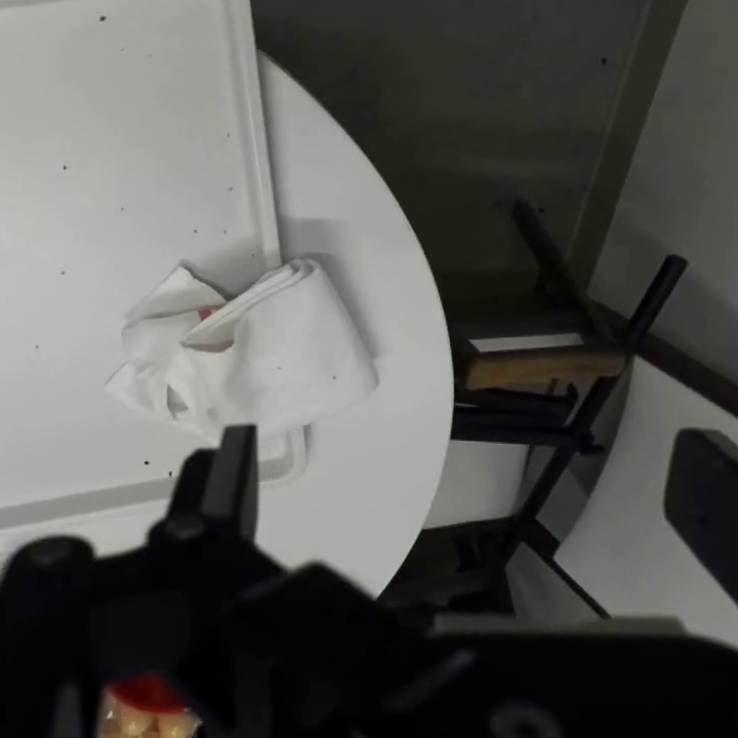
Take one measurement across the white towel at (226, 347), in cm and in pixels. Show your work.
Physical size ≈ 17.0 cm
Opposite edges: (177, 267), (281, 437)
Size in the image = sqrt((281 - 177)^2 + (437 - 267)^2) = 199 px
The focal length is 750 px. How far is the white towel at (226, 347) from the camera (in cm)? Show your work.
Distance from the camera = focal length * physical size / size in the image = 750 * 17.0 / 199 = 64.1 cm
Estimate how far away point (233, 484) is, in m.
0.13
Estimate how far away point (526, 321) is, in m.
1.00
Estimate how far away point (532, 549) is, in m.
1.37
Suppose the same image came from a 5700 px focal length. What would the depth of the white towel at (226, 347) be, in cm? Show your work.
Distance from the camera = focal length * physical size / size in the image = 5700 * 17.0 / 199 = 486.9 cm
